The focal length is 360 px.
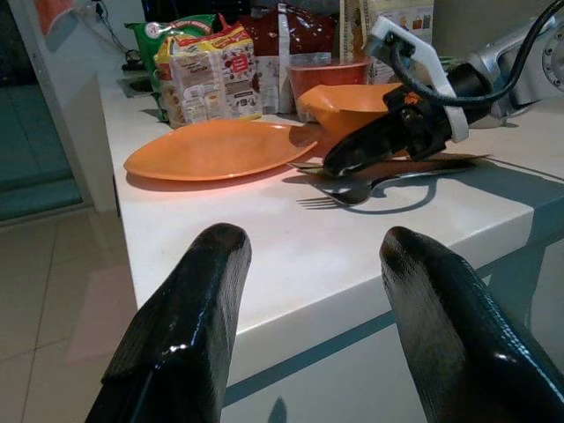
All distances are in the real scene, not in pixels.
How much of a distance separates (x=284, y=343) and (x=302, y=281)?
3.9cm

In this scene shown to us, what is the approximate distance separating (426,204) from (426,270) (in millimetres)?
249

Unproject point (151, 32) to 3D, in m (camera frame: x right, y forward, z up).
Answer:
(-0.221, 0.582, 0.293)

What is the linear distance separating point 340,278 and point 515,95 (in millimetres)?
204

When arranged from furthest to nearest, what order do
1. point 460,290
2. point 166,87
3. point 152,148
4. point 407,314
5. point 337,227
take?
point 166,87
point 152,148
point 337,227
point 407,314
point 460,290

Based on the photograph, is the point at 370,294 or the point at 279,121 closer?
the point at 370,294

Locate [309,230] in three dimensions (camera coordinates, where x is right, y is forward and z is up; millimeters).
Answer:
(19, 282, -15)

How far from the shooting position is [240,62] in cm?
56.8

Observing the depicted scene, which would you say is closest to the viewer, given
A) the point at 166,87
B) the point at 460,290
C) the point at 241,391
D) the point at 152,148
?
the point at 460,290

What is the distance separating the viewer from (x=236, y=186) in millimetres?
364

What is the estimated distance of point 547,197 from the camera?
12.04 inches

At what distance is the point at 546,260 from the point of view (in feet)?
1.229

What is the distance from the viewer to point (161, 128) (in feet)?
2.003

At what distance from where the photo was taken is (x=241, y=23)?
2.011 ft

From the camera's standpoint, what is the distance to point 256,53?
0.596 metres

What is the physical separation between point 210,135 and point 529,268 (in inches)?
16.75

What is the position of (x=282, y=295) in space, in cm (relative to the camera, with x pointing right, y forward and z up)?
(-0.2, 22.1, -5.2)

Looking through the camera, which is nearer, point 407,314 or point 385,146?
point 407,314

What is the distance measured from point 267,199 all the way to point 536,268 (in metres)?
0.287

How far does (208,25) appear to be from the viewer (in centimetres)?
62.1

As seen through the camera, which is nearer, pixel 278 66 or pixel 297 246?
pixel 297 246

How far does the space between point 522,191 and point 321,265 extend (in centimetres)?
20.8

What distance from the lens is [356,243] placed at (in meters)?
0.264
